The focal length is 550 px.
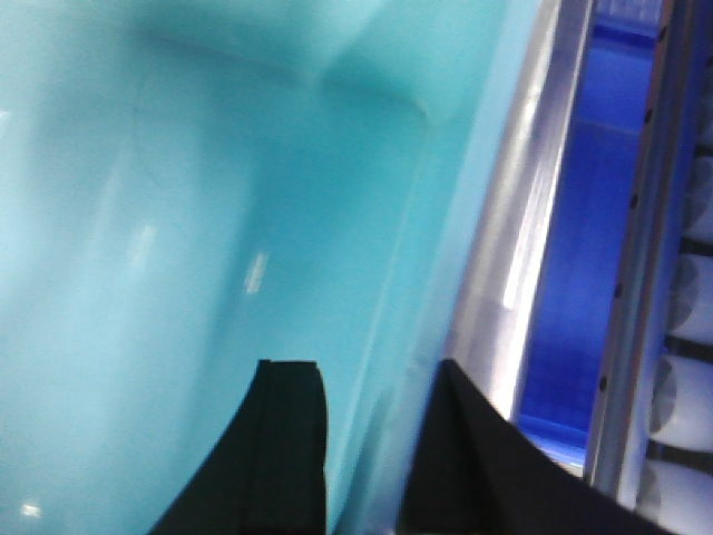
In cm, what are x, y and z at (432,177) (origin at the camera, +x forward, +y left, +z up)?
(21.8, -3.1, 2.9)

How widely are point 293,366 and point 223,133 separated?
130 millimetres

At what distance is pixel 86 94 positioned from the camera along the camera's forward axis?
216 mm

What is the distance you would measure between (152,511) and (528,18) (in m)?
0.209

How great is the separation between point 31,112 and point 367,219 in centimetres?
13.6

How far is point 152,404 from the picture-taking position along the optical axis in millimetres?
206

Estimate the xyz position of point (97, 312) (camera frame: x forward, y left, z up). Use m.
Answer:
(0.208, 0.096, -0.024)

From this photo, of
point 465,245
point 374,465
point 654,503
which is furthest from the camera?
point 654,503

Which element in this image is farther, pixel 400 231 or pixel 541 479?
pixel 400 231

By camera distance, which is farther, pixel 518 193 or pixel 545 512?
pixel 518 193

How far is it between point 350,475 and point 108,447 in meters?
0.090

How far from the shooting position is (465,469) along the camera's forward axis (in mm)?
85

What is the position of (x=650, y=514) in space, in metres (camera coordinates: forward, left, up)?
(0.198, -0.105, -0.094)

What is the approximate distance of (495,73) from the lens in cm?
13.3

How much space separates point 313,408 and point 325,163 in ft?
0.452

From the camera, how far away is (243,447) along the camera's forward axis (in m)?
0.084

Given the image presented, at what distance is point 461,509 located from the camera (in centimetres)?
8.0

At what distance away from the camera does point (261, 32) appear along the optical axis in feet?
0.673

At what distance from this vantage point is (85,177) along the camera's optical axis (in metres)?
0.214

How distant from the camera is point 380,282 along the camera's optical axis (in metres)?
0.221

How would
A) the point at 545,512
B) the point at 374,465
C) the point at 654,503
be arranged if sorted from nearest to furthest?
the point at 545,512 < the point at 374,465 < the point at 654,503

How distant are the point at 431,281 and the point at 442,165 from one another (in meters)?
0.087

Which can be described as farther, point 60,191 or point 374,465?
point 60,191
